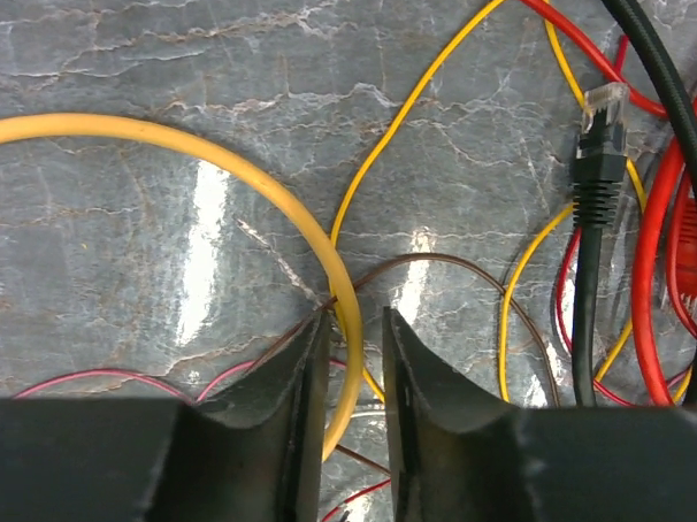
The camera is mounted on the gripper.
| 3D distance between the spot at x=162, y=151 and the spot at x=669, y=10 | 161 millimeters. |
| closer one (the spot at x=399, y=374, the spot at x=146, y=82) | The spot at x=399, y=374. |
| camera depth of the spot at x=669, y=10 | 136 millimeters. |
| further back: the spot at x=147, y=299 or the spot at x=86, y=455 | The spot at x=147, y=299. |
